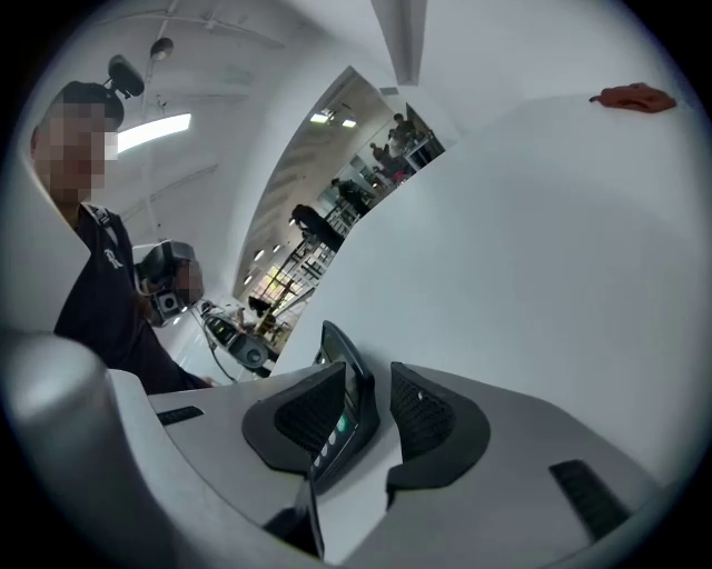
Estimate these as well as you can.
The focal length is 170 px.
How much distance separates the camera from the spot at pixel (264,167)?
Its depth is about 221.1 centimeters.

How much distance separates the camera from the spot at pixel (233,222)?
Its depth is about 311.9 centimeters.

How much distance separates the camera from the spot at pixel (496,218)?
Its depth is about 18.0 centimeters.

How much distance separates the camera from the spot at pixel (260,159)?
Its depth is about 212.2 centimeters.

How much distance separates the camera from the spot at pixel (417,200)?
Its depth is about 44.0 centimeters.

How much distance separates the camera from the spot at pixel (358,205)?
Its depth is about 418.9 centimeters.

